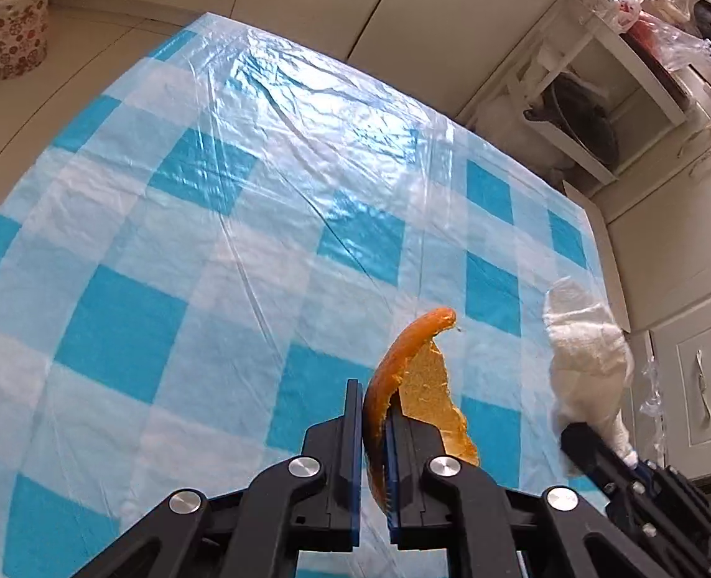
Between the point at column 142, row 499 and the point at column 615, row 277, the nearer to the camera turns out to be the point at column 142, row 499.
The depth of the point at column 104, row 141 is 19 centimeters.
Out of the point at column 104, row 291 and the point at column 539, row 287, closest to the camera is the point at column 104, row 291.
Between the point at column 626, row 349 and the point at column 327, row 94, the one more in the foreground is the point at column 626, row 349.
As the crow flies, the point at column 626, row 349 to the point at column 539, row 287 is 17 centimeters.
